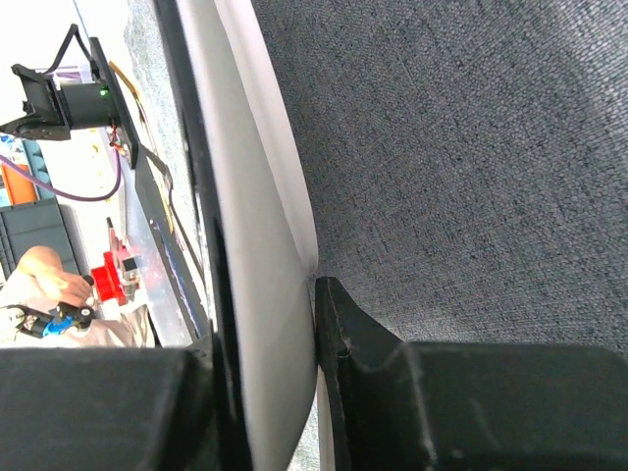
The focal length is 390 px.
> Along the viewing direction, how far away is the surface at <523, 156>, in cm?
10.4 cm
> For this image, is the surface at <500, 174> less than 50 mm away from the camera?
no
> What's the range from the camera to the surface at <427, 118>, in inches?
5.0 in
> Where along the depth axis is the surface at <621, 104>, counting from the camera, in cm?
8.3 cm
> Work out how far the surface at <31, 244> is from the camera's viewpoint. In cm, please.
213.9 cm
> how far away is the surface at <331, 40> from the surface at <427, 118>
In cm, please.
5.7 cm
